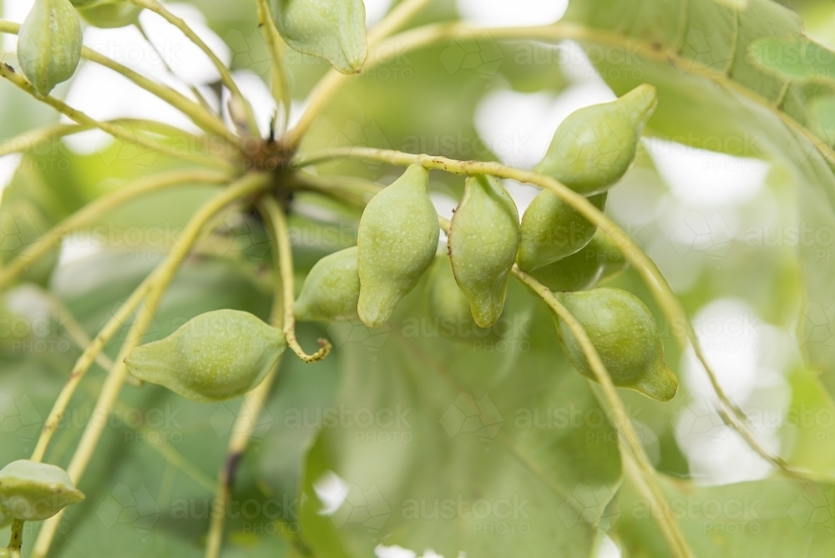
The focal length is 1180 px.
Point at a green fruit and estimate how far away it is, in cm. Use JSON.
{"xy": [395, 245], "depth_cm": 13.8}
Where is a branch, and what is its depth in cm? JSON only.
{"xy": [619, 243], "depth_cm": 13.5}
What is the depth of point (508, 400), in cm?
18.8
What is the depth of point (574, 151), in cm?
13.6
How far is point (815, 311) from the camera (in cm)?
17.9
